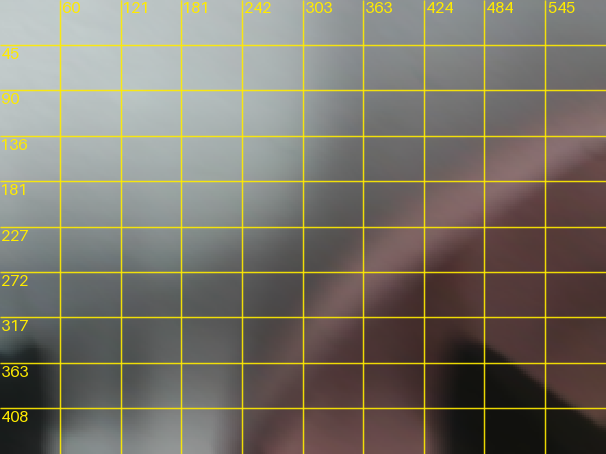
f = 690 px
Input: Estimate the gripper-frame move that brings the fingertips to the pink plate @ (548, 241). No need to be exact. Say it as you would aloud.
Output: Five centimetres to the right, three centimetres up, zero centimetres forward
